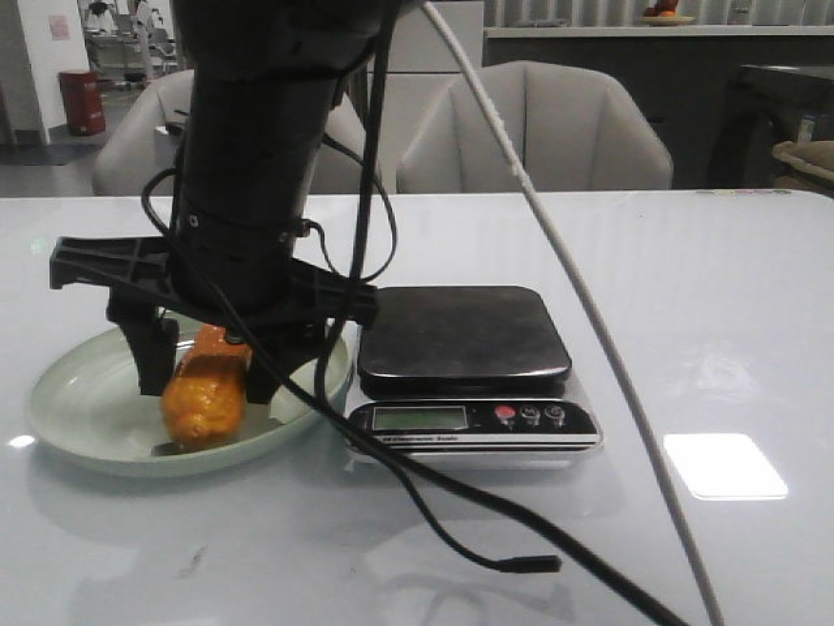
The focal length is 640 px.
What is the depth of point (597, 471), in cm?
37.0
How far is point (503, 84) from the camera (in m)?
1.23
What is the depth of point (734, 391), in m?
0.45
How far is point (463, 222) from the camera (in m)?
0.84
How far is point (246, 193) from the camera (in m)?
0.27
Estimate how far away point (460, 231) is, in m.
0.80
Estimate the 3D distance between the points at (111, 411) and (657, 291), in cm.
48.1
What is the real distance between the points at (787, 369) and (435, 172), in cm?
77.6
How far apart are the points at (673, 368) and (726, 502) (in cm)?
15.3
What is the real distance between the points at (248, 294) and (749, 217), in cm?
75.7
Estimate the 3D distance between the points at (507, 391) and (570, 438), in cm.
5.2
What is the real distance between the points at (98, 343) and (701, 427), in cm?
41.5
